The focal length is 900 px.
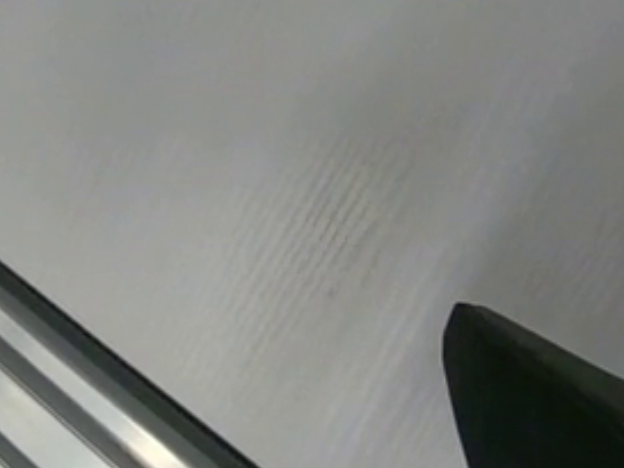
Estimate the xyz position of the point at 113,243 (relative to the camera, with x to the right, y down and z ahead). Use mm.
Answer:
(-65, 3, 287)

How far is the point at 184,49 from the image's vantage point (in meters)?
0.276

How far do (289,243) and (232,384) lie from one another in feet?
0.154

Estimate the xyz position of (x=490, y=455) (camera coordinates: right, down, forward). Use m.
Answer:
(0.026, 0.032, 0.135)

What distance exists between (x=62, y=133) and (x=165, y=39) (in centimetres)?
4.9

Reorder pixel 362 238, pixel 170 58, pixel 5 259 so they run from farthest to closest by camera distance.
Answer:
1. pixel 5 259
2. pixel 170 58
3. pixel 362 238

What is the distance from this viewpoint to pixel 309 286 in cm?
26.2

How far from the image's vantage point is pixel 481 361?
0.139 m

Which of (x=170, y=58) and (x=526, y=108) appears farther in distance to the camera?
(x=170, y=58)

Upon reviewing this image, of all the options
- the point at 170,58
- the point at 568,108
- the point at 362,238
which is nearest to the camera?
the point at 568,108

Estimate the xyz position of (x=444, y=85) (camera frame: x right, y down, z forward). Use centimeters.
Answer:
(3.5, -4.0, 24.6)

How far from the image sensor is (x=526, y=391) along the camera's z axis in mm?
119

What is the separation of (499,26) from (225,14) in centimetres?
8.2

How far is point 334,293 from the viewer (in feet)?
0.850

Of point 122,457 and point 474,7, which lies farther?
point 122,457

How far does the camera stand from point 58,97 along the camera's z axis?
0.295 meters

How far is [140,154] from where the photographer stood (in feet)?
0.928

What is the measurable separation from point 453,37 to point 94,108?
4.67 inches

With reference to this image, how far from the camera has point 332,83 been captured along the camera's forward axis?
0.258 m

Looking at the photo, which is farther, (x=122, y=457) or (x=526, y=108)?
(x=122, y=457)

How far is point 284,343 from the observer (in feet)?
0.869

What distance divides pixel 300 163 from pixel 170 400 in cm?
8.6

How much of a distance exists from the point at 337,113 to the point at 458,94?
0.034m
